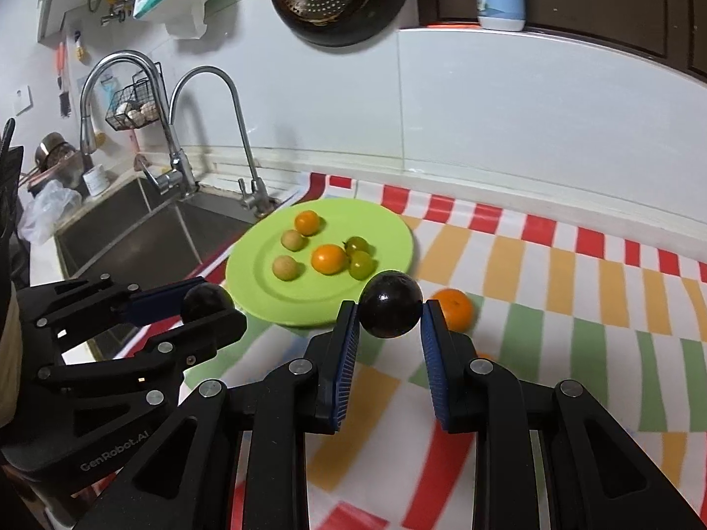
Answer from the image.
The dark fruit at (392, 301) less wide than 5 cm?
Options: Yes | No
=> Yes
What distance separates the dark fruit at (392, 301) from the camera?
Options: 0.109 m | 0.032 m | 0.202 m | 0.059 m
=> 0.109 m
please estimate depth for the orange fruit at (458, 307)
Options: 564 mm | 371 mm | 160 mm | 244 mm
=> 244 mm
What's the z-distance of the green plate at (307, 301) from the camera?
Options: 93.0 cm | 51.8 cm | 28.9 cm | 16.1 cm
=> 28.9 cm
